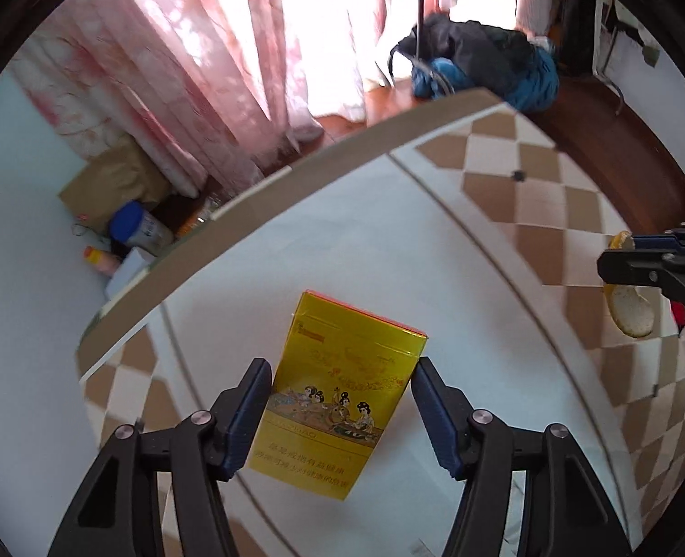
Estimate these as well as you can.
The estimated depth of pixel (391, 142) from the camera is 244mm.
Pixel (266, 297) appears at a camera distance of 206mm.
The range from the camera to pixel (483, 288) is 184mm.
